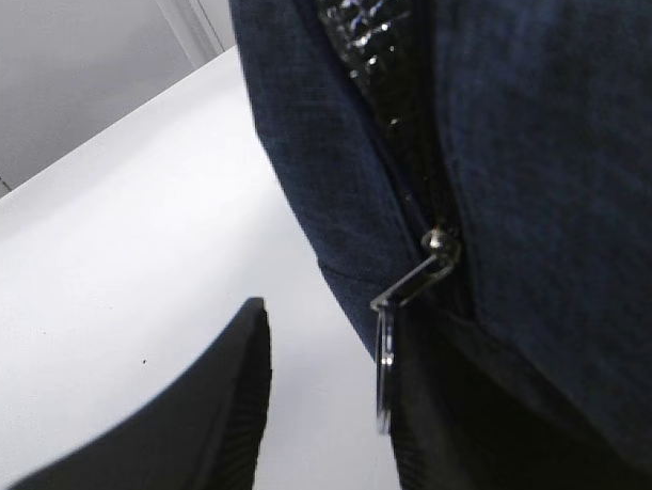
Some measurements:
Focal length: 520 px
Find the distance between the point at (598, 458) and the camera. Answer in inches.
2.5

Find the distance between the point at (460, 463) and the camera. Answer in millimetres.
64

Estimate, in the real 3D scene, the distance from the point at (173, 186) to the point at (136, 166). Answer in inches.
4.1

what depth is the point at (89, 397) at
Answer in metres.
0.287

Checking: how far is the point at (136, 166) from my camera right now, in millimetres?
531

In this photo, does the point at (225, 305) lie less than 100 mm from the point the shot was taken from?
no

